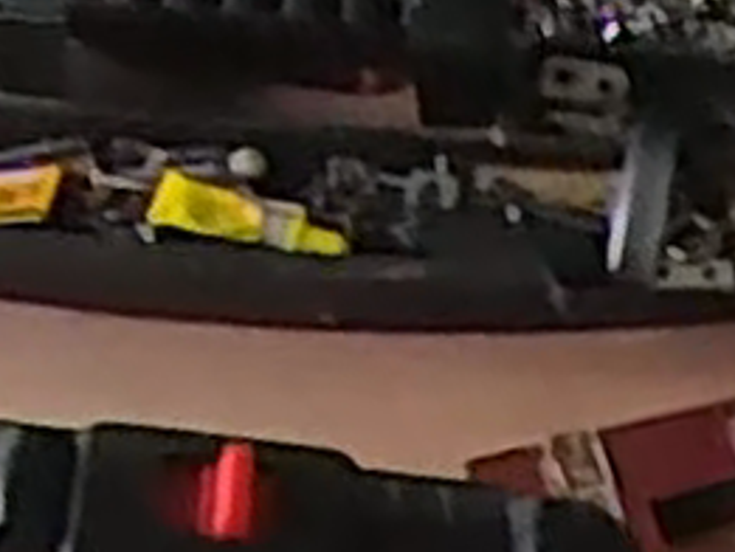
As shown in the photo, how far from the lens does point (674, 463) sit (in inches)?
23.25

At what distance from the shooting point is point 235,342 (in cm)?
65.6

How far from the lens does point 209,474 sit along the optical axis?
34.3 centimetres

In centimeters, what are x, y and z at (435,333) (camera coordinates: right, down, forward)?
(2.0, 1.7, 65.7)

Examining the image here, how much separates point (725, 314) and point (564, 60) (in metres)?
0.097

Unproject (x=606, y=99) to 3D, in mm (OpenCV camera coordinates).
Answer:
(76, -56, 694)

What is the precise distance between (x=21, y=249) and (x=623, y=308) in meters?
0.178

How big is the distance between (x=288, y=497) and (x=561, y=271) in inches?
11.87

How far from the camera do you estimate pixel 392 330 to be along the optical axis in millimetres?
658

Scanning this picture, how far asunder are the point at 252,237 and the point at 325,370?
0.045 meters

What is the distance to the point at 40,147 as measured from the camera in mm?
676

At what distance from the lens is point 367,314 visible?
649mm

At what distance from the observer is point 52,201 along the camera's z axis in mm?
660

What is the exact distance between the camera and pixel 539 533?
13.93 inches

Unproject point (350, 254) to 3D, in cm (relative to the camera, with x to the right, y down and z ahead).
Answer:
(-0.5, -0.6, 63.8)

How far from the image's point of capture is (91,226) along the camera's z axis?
0.653 metres

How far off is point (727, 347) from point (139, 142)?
0.620 feet

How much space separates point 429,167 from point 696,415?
0.388 feet
